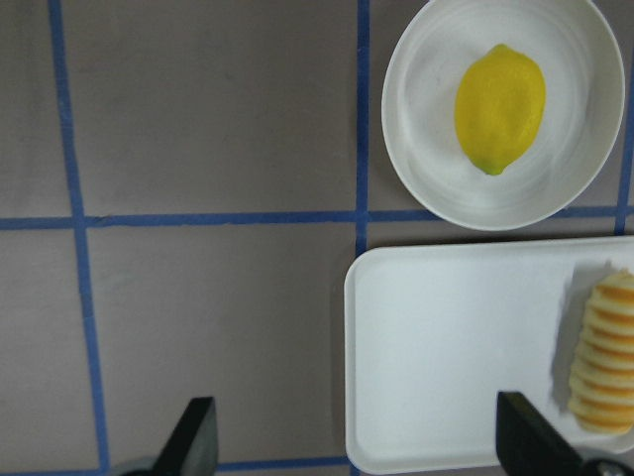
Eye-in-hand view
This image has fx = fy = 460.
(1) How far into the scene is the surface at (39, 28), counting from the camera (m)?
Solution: 0.351 m
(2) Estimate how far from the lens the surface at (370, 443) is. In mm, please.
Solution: 447 mm
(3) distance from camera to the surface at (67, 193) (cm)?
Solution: 37.9 cm
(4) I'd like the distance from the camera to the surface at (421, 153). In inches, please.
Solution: 15.2 in
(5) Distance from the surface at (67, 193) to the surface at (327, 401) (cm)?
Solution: 29.3 cm
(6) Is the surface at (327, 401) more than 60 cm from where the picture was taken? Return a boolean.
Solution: false
